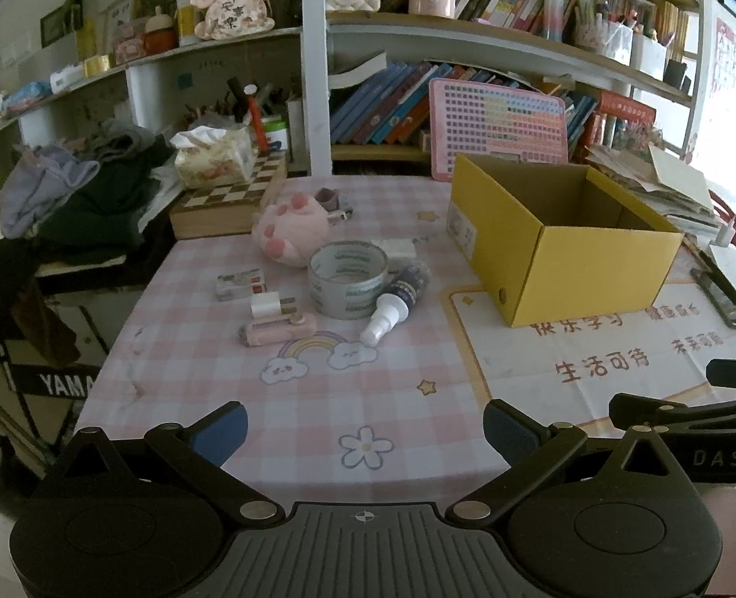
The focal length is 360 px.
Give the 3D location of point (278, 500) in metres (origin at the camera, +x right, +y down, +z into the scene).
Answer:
(-0.062, 0.138, 0.218)

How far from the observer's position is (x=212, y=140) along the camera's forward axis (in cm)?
51.0

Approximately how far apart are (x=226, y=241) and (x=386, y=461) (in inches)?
15.08

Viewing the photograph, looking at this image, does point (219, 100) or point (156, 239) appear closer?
point (156, 239)

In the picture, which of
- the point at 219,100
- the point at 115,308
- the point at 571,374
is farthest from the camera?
the point at 115,308

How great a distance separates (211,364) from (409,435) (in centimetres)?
18.9

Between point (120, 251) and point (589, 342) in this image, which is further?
point (120, 251)

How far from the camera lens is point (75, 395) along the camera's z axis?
76.8 cm

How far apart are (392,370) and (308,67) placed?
54.8 cm

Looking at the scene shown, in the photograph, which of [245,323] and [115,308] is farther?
[115,308]

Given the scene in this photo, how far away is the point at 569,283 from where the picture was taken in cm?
32.7

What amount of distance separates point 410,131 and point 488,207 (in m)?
0.42

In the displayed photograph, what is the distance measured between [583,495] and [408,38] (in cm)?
95.4

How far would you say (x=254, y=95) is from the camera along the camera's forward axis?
1.996 ft

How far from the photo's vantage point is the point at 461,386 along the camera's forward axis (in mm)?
299

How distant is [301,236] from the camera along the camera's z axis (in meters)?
0.39

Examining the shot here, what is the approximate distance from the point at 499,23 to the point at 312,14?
386mm

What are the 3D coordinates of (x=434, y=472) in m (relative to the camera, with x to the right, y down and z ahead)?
(0.048, 0.124, 0.237)

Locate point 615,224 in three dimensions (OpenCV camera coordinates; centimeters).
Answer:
(35.9, -11.2, 43.4)

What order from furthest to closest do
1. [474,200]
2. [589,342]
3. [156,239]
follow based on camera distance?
[156,239] > [474,200] > [589,342]

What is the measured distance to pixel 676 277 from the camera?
45.2cm

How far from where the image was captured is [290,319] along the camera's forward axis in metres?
0.34

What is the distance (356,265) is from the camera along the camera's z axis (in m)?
0.41
